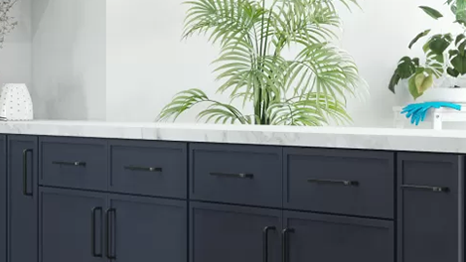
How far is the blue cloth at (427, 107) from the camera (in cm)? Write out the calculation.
Edge pixels: (409, 122), (460, 104)
Real span ≈ 23.1 cm
Span in pixels = √((460 - 409)² + (122 - 104)²) = 54 px
Focal length ≈ 1550 px
Distance = focal length · real span / span in pixels = 1550 · 23.1 / 54 = 663.1 cm
